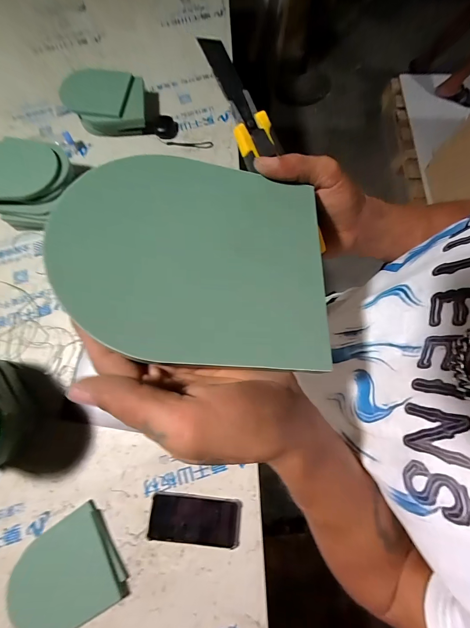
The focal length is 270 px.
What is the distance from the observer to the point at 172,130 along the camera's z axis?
0.76m

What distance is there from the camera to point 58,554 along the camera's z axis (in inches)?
19.26

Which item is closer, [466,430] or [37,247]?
[466,430]

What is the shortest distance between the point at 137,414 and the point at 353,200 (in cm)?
22.9

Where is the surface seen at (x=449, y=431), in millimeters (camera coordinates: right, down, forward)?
(124, 68, 158)

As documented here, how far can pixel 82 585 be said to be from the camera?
1.574ft

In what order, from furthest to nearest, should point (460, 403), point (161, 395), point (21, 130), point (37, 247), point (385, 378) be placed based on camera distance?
point (21, 130)
point (37, 247)
point (385, 378)
point (460, 403)
point (161, 395)

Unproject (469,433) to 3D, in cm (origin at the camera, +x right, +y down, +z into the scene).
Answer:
(12.7, 6.5, 14.8)

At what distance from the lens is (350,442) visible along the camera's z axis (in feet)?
0.81

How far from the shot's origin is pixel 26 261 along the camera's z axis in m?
0.65

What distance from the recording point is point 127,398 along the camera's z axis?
0.13 metres

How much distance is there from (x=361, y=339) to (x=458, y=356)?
3.51 inches

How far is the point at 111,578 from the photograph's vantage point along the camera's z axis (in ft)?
1.60

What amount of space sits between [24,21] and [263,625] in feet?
5.07

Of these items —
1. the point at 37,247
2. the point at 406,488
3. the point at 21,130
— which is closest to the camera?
the point at 406,488

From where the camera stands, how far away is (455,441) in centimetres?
15.4

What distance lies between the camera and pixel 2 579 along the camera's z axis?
484 millimetres

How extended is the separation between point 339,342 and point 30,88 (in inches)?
42.41

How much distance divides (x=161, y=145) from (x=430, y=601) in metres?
0.95

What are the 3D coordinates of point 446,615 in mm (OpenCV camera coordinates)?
(137, 195, 177)

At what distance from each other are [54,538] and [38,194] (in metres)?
0.70

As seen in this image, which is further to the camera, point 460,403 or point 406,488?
point 406,488

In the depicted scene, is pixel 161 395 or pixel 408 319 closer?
pixel 161 395
